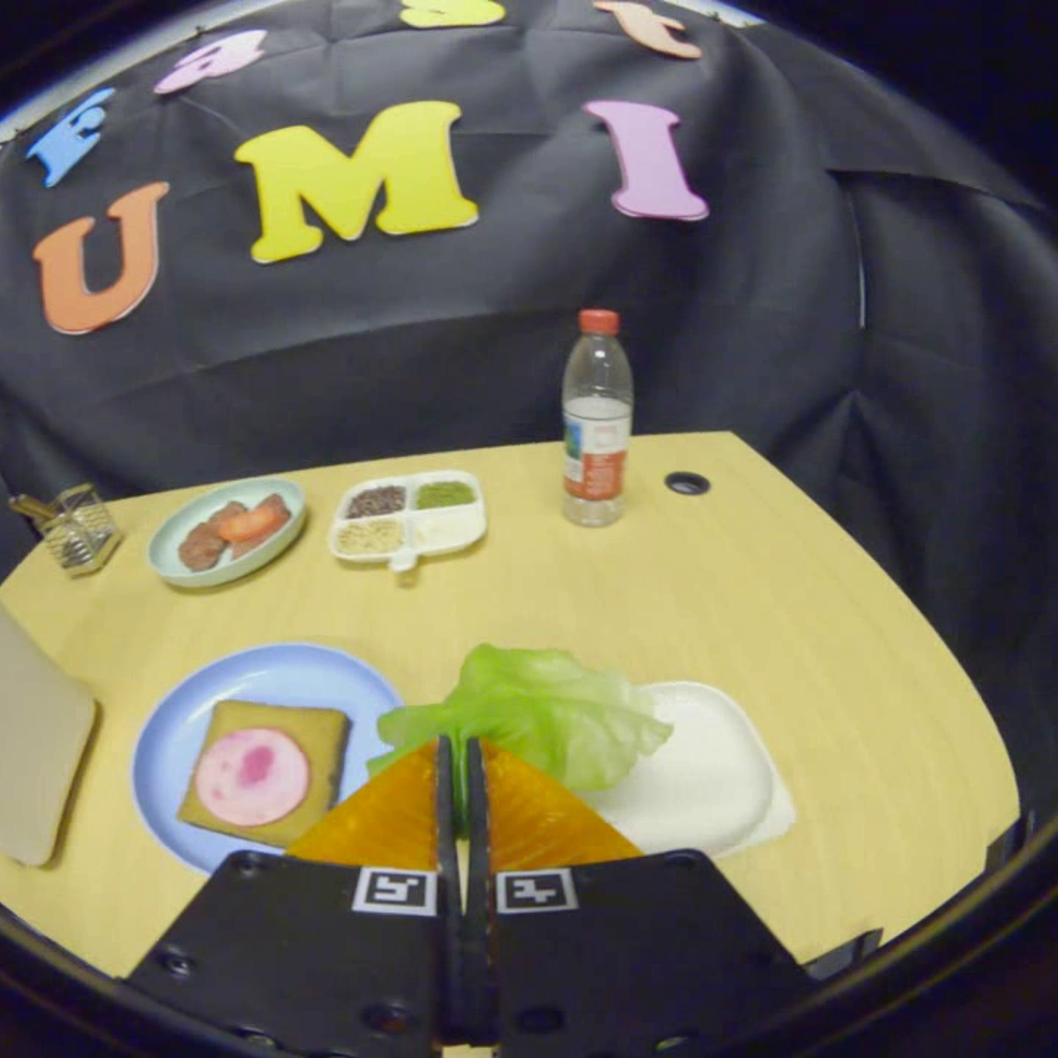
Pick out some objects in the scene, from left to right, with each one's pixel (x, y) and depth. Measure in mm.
blue plate: [169, 744]; 257 mm
pink ham slice: [250, 776]; 224 mm
tomato slice: [254, 522]; 508 mm
white divided dish: [445, 529]; 468 mm
plastic bottle: [598, 398]; 391 mm
white divided dish: [713, 788]; 209 mm

